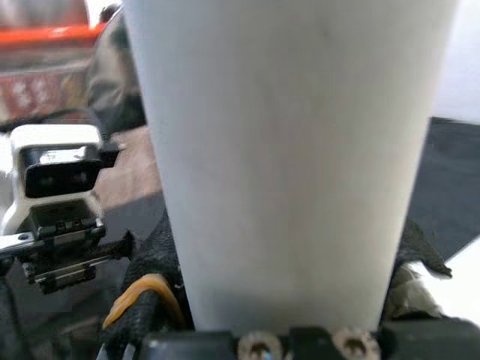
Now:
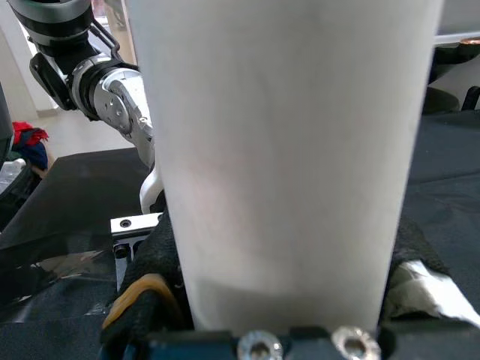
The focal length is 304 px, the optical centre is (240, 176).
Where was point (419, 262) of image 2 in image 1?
on the gripper
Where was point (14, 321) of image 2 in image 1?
out of view
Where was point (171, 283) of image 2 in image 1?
on the gripper
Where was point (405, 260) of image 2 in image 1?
on the gripper
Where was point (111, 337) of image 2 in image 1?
on the gripper
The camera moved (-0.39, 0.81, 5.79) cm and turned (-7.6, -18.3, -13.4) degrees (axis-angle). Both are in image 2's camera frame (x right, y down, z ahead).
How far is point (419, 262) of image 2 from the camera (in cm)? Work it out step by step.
Same point in image 1: it moves with the camera, so can't triangulate
Estimated depth: about 6.0 cm
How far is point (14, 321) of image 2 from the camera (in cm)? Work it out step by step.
Same point in image 1: out of view, so can't triangulate
Estimated depth: about 19.8 cm
